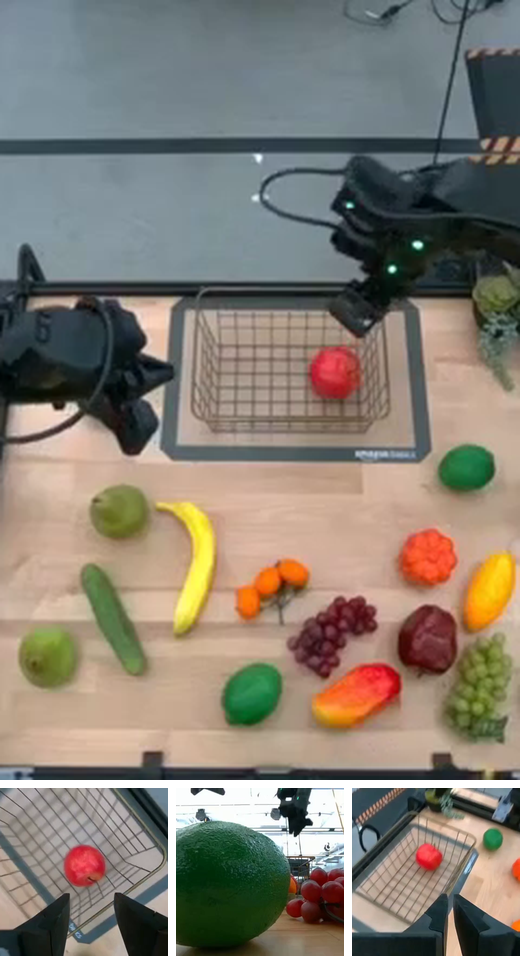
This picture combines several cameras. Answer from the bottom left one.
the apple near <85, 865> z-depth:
27.0 centimeters.
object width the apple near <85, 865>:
7.8 centimeters.
